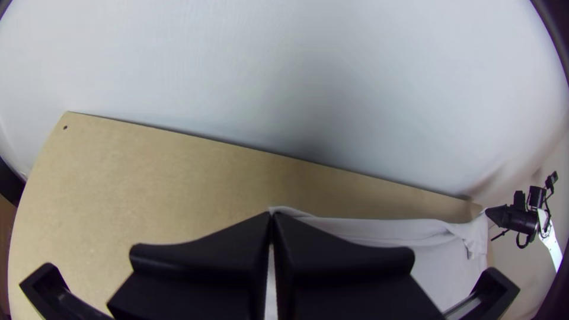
sensor-to-pixel x=165, y=199 distance (centimetres) = 17
distant one of pixel x=106, y=69, pixel x=117, y=113 = pixel x=117, y=113
3D distance between pixel x=117, y=113 and pixel x=106, y=69 (centimetres) = 6
pixel x=221, y=152 distance from lens (centimetres) = 22
depth at pixel x=218, y=149 (centimetres) = 22
spatial distance pixel x=322, y=192 to pixel x=165, y=199 (centimetres) = 17
camera range to pixel x=322, y=192 (centimetres) = 23
viewer distance to pixel x=424, y=174 (centimetres) = 34
